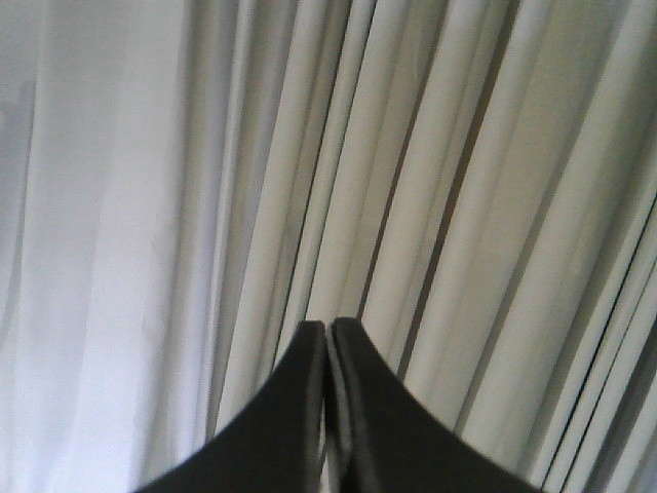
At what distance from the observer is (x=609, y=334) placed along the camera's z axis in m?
0.892

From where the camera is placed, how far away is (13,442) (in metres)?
0.947

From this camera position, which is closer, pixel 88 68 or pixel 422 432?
pixel 422 432

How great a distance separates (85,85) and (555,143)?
0.799 m

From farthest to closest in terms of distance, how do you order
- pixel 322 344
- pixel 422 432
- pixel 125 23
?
pixel 125 23 → pixel 322 344 → pixel 422 432

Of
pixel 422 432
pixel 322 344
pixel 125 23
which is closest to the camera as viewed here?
pixel 422 432

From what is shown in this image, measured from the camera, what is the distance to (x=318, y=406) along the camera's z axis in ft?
0.267

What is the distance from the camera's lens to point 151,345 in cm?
93.3

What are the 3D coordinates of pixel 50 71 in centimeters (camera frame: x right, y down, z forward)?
(-45.5, -26.0, 83.8)

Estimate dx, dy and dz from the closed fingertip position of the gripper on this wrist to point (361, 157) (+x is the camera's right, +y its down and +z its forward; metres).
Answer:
(0.057, -0.155, 0.757)

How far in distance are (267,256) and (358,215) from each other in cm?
19.4

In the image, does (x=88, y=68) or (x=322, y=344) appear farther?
(x=88, y=68)

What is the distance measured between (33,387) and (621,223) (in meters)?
1.077

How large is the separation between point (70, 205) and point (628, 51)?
94.9 cm

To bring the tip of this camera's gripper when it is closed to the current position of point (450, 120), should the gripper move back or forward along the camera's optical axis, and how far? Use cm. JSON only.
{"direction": "forward", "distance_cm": 74.0}

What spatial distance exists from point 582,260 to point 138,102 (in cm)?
82.3

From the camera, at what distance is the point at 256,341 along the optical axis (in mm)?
1025

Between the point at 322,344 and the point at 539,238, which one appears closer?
the point at 322,344

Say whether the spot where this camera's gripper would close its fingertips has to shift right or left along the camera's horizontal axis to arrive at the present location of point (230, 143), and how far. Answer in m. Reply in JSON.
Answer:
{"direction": "left", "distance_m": 0.174}

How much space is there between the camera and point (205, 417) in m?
1.068

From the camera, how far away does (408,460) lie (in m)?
0.064

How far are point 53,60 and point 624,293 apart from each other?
3.361 feet

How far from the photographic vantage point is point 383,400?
8.1cm

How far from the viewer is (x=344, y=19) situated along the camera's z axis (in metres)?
0.884

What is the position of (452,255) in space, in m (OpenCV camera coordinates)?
(0.218, 0.045, 0.897)

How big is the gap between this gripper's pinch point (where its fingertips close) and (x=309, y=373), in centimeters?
3.1

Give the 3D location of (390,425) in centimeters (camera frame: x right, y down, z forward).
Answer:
(0.9, 2.8, 7.4)
